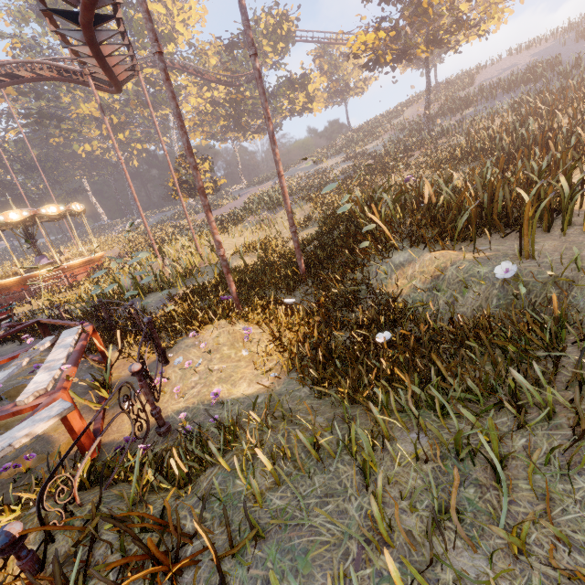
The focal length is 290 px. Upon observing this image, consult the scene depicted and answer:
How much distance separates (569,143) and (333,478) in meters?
15.7

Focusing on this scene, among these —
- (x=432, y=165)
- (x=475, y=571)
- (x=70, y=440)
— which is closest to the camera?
(x=475, y=571)

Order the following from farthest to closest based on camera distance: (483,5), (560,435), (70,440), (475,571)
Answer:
1. (483,5)
2. (70,440)
3. (560,435)
4. (475,571)

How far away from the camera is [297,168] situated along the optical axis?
51.7 metres

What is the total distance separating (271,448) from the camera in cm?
257

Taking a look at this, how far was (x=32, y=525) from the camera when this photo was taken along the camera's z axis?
2512 millimetres

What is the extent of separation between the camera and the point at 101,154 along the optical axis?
208ft

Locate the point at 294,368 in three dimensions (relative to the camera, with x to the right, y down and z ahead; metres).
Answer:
(0.04, 1.35, 5.16)

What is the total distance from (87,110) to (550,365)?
5942cm

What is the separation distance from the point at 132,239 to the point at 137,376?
30.4m

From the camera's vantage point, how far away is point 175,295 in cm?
991

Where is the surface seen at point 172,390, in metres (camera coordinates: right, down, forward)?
(-2.15, 1.75, 5.22)

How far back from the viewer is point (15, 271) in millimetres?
18781

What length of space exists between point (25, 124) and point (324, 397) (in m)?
61.6

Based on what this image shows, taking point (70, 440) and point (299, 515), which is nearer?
point (299, 515)

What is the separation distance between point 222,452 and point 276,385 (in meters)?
2.23

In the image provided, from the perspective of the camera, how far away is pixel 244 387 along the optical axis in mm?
5008

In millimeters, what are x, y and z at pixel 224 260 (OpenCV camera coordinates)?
(-1605, -743, 6895)

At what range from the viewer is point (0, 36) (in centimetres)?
4394

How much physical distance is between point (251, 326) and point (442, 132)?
89.5 ft

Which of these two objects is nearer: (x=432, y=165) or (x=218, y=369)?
(x=218, y=369)

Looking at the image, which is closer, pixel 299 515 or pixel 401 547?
pixel 401 547

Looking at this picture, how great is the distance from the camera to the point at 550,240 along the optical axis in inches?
195
